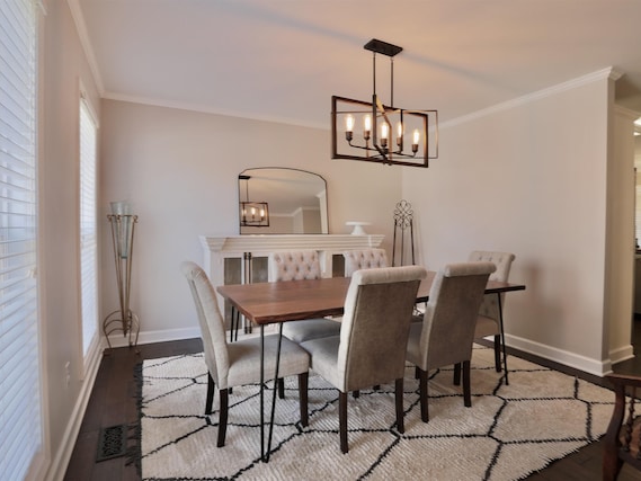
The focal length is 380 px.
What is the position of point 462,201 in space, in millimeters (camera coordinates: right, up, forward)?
(1641, 455, 4381)

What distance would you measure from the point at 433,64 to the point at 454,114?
1.46 meters

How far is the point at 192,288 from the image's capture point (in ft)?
6.87

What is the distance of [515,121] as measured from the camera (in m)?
3.74

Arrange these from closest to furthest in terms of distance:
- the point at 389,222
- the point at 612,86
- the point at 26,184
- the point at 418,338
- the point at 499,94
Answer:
the point at 26,184, the point at 418,338, the point at 612,86, the point at 499,94, the point at 389,222

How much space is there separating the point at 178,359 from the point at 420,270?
243cm

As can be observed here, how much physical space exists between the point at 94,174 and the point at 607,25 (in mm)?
3924

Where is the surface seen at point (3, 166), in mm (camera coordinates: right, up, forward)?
(-1048, 246, 1302)

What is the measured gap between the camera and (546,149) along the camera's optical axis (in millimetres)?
3444

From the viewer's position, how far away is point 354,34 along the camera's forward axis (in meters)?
2.48

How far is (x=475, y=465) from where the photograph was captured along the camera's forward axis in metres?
1.87

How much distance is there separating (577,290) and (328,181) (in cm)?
287

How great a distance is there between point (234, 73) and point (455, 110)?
2.36m

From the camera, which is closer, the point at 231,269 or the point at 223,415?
the point at 223,415

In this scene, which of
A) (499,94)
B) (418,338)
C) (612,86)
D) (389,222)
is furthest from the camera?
(389,222)

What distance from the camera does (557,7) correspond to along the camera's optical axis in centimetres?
215

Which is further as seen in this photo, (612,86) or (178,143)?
(178,143)

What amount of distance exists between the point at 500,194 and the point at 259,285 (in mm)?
2669

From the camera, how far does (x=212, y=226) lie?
415 centimetres

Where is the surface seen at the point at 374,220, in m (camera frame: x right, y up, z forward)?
(0.72, 0.27, 5.08)

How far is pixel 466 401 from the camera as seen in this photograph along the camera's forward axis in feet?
8.11

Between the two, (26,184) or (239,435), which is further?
(239,435)

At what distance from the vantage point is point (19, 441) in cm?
139
